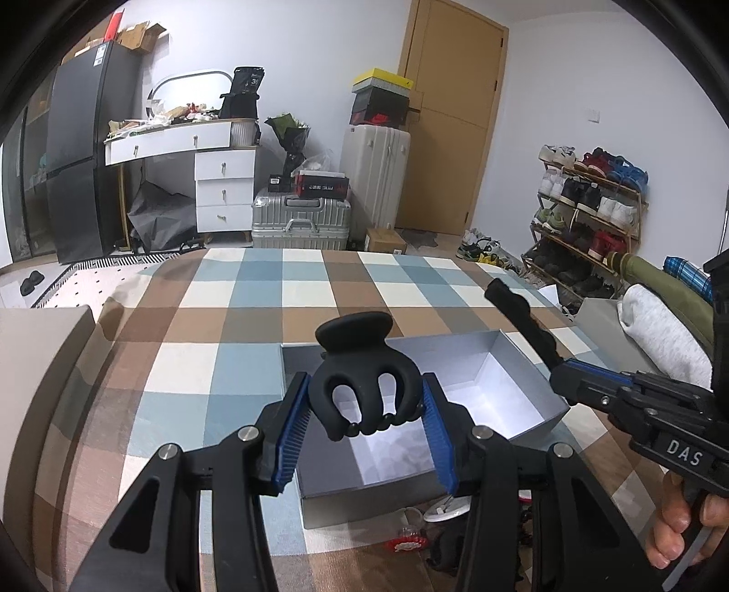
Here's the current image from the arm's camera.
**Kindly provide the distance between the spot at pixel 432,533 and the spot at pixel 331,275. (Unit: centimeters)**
About 33.2 centimeters

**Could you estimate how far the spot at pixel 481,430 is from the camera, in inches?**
About 2.9 inches

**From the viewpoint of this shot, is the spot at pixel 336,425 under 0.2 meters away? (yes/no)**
Yes

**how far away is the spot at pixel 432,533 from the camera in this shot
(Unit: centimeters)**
About 12.8 centimeters

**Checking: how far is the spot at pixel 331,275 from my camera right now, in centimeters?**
About 38.9 centimeters

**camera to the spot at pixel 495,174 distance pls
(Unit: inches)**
About 74.3 inches

